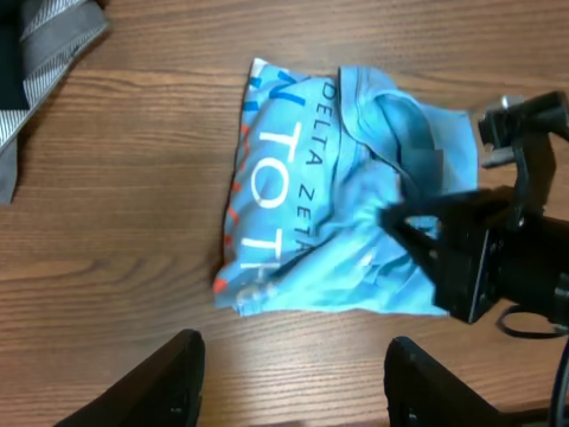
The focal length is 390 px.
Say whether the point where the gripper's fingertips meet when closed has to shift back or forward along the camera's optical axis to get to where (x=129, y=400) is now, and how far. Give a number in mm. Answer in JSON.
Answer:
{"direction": "back", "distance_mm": 34}

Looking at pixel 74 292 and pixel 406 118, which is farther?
pixel 74 292

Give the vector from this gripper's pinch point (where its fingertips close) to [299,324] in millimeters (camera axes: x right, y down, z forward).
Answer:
(12, 75, 285)

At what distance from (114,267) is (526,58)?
1.431 ft

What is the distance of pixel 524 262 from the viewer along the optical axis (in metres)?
0.214

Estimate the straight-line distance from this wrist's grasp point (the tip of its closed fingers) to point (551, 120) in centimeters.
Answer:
20.3

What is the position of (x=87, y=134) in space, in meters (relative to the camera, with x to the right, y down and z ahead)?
(-0.167, -0.067, 0.330)

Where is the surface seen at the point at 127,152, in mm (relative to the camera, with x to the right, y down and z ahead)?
(-135, -53, 336)

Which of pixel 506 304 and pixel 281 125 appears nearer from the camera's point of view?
pixel 281 125

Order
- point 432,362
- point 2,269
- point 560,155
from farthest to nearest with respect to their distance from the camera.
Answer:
1. point 560,155
2. point 2,269
3. point 432,362

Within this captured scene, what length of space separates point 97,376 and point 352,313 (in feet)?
0.821

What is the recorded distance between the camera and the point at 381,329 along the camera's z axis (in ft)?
1.283

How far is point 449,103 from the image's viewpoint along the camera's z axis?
361 millimetres

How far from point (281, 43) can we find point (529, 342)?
1.339ft

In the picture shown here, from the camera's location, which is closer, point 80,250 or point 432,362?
point 432,362

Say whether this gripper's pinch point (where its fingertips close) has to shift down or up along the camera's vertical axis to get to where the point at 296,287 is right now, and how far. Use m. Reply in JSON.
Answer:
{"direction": "down", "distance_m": 0.027}

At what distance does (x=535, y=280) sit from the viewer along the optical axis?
0.688 ft

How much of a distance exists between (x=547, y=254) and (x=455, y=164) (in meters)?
0.143

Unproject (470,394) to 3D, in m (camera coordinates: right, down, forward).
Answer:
(0.031, 0.031, 0.063)

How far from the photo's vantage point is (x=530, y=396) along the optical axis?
1.399 feet

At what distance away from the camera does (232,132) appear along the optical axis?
343 millimetres

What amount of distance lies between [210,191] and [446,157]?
21.0cm

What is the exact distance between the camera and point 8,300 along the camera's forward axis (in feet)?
1.131

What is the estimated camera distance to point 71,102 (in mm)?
324

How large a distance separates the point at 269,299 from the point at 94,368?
0.614ft

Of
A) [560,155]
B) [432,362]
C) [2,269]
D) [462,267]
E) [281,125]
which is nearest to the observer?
[432,362]

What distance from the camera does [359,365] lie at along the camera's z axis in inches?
15.55
